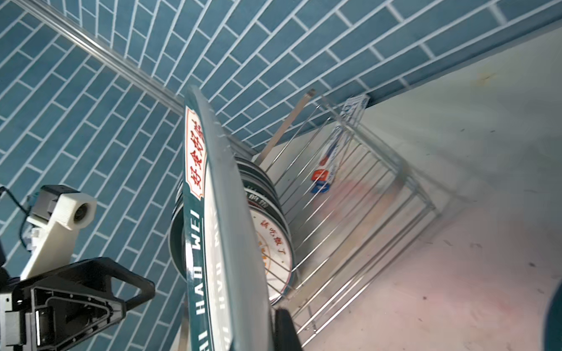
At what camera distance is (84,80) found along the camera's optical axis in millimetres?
720

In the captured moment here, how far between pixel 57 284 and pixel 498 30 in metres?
0.58

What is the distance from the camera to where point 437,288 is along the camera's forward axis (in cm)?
30.7

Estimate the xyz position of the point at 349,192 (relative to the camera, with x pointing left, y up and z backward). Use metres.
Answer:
(-0.110, -0.026, -0.478)

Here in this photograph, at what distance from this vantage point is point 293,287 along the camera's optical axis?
47.2 centimetres

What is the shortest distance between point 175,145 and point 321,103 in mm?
462

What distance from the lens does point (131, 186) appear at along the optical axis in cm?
75.6

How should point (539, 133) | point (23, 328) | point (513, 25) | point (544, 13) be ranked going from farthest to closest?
point (513, 25), point (544, 13), point (539, 133), point (23, 328)

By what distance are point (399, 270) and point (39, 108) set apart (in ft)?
2.76

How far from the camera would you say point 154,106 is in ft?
2.69

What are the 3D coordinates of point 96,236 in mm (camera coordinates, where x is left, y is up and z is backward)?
(471, -144, -696)

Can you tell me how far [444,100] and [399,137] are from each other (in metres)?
0.07

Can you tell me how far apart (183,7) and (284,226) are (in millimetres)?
441

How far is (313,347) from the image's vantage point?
38.9 cm

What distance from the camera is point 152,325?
747 millimetres

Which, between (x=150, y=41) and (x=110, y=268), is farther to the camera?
(x=150, y=41)

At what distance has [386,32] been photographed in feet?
1.47

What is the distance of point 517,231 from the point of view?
0.28 metres

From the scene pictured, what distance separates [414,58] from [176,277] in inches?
29.66

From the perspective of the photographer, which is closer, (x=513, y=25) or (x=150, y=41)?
(x=513, y=25)

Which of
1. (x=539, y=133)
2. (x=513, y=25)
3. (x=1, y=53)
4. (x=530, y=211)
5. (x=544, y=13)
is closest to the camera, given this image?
(x=530, y=211)

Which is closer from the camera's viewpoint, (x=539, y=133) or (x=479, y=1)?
(x=539, y=133)

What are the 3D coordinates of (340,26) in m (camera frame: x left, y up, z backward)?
(-0.095, 0.228, -0.461)
